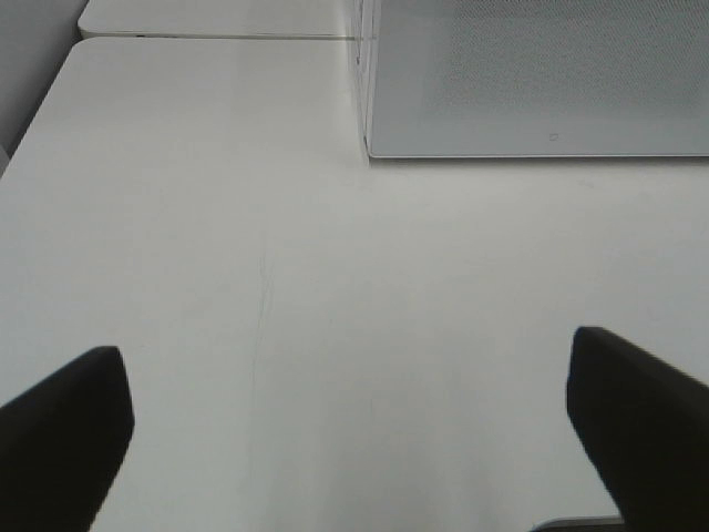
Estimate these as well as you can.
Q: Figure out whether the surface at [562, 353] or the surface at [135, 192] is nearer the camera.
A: It looks like the surface at [562, 353] is nearer.
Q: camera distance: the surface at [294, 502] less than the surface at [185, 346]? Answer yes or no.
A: Yes.
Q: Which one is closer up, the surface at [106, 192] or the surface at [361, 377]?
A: It looks like the surface at [361, 377] is nearer.
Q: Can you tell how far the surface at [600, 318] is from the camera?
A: 42.3 centimeters.
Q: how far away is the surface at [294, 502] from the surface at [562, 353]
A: About 21.6 centimeters apart.
